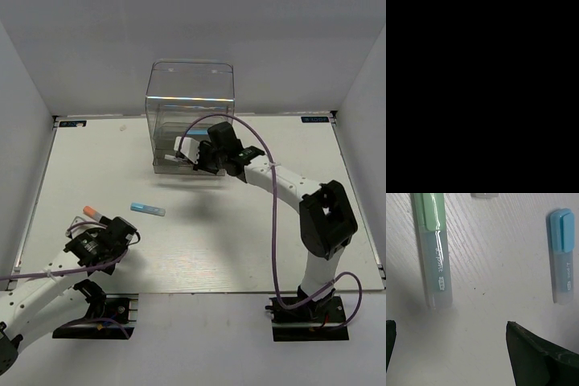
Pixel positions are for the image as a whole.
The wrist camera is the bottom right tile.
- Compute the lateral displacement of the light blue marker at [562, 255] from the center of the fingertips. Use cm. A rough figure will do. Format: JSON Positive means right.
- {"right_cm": 13}
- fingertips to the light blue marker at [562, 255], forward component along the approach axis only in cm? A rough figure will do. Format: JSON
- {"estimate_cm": 11}
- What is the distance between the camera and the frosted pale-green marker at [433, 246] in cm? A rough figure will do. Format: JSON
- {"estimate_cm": 17}
